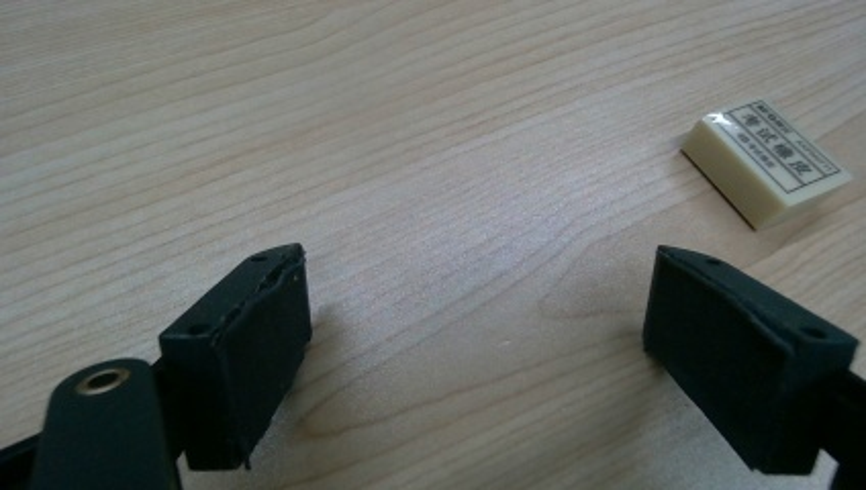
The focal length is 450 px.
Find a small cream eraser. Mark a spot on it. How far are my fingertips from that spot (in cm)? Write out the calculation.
Where the fingertips would meet: pixel (470, 274), depth: about 11.4 cm
Small cream eraser: pixel (771, 170), depth: about 10.8 cm
Ahead = object depth - fingertip depth = 10.8 - 11.4 = -0.6 cm
Right of the fingertips: about 7.4 cm
Down from the fingertips: about -2.6 cm
Distance = sqrt(ahead^2 + right^2 + down^2) = sqrt((-0.6)^2 + 7.4^2 + (-2.6)^2) = 7.9 cm
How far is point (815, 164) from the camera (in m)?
0.109
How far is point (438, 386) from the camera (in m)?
0.097
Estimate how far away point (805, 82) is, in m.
0.142
